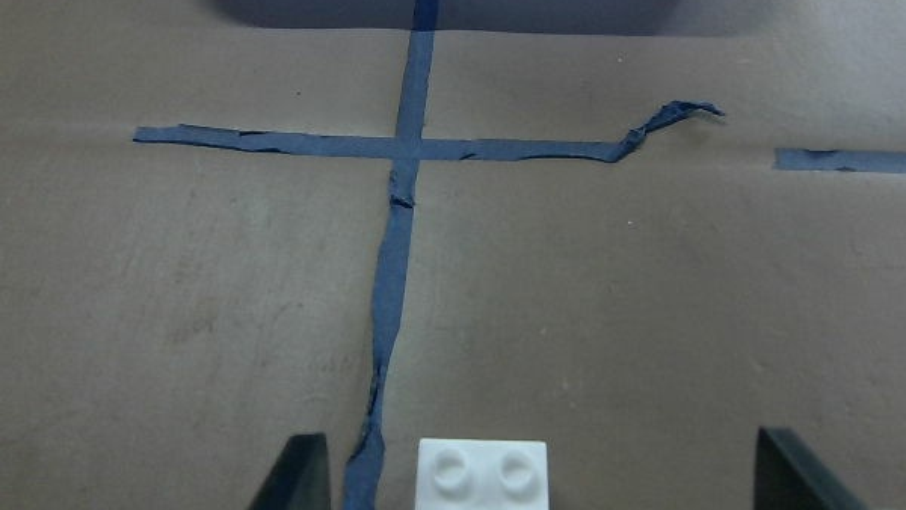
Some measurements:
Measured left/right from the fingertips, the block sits 1.3 centimetres left.
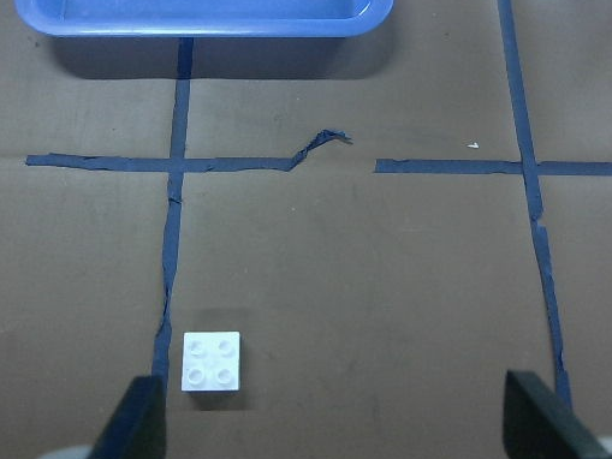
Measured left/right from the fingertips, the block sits 5.7 centimetres left.
